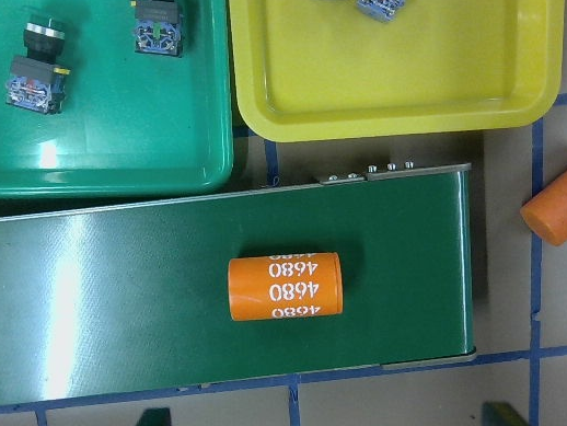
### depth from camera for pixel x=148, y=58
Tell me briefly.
Close to 425 millimeters.

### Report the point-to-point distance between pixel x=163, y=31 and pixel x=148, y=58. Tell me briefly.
~42 millimeters

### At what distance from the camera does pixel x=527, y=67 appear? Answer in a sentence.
I'd estimate 424 millimeters.

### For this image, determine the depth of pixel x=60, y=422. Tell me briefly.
Close to 483 millimeters.

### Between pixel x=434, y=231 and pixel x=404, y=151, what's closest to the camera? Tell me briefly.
Pixel x=434, y=231.

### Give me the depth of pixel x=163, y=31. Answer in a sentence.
Pixel x=163, y=31 sits about 391 millimeters away.

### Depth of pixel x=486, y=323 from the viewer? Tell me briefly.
Roughly 478 millimeters from the viewpoint.

